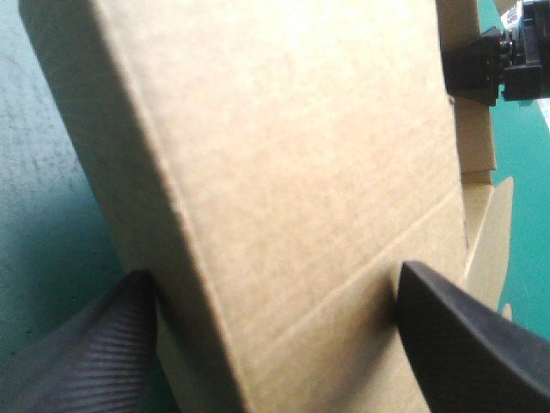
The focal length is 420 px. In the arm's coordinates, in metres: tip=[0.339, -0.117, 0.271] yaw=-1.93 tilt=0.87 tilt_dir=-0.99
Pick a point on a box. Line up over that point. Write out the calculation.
Box: pixel (266, 144)
Spot straight below the gripper: (277, 296)
Error right in the image ≈ -0.021 m
Error up in the image ≈ 0.031 m
Image right, in the arm's axes = (cos(yaw), sin(yaw)) = (cos(-1.93), sin(-1.93)) = (-0.352, -0.936)
Image up, in the arm's axes = (-sin(yaw), cos(yaw)) = (0.936, -0.352)
Move = error right · image right + error up · image up = -0.021 · (-0.352, -0.936) + 0.031 · (0.936, -0.352) = (0.036, 0.009) m
New position = tip + move = (0.339, -0.117) + (0.036, 0.009) = (0.375, -0.108) m
Distance to move = √(0.036² + 0.009²) = 0.037 m
Lined up to begin with (within 0.02 m)? 0.037 ≥ 0.02, so no
